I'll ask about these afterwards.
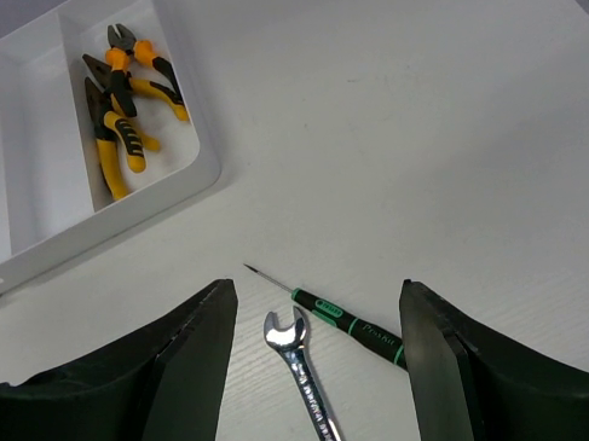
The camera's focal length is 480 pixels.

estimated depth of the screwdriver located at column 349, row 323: 30.4 centimeters.
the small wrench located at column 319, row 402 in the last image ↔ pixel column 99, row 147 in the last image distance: 29.0 centimeters.
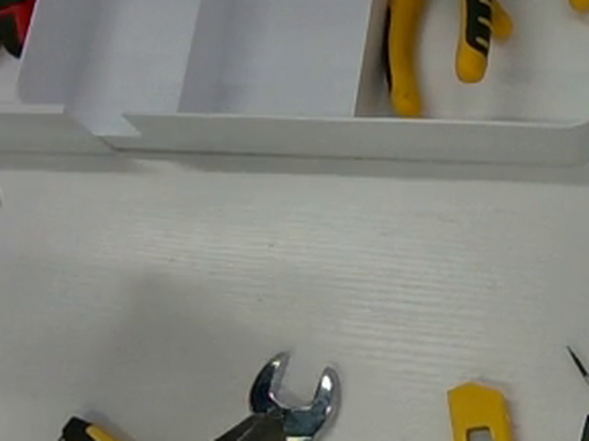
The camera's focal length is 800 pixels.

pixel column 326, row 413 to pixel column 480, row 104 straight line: 14.9 centimeters.
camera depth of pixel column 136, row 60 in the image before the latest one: 46.7 centimeters.
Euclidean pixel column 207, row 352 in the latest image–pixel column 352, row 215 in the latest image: 8.7 centimeters.
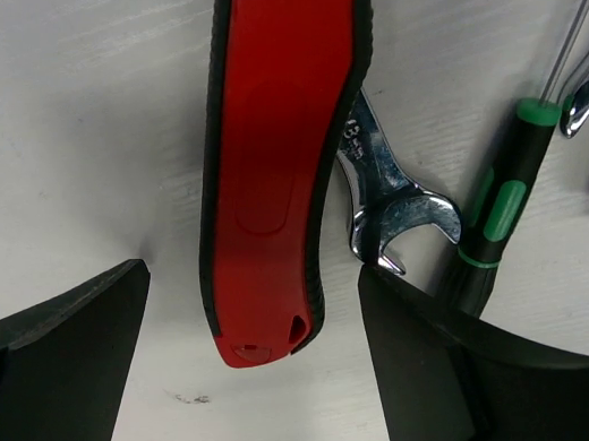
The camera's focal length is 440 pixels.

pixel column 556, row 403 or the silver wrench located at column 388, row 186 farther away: The silver wrench located at column 388, row 186.
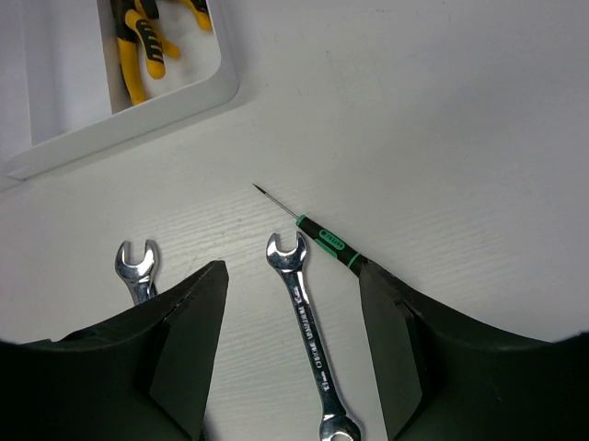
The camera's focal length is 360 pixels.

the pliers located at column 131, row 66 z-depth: 32.1 centimeters.
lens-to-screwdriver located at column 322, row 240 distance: 25.4 centimeters.
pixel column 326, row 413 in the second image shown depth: 32.3 centimeters.
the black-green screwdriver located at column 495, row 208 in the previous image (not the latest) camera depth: 12.9 centimeters.
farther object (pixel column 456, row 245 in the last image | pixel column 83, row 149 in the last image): Pixel column 83, row 149 in the last image.
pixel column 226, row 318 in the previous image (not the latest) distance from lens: 13.6 centimeters.
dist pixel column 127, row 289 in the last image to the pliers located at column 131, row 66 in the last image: 19.5 centimeters.
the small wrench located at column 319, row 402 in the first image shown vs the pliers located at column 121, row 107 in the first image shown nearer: The small wrench.
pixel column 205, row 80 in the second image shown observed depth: 38.6 centimeters.
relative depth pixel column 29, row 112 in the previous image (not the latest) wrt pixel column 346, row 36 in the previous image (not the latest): 2.8 centimeters.
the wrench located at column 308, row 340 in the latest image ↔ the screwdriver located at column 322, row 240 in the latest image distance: 7.0 centimeters.
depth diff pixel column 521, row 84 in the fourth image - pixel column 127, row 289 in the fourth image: -4.5 centimeters.
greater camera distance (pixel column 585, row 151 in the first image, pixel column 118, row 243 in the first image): Pixel column 118, row 243 in the first image.
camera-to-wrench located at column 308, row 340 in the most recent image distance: 25.1 centimeters.
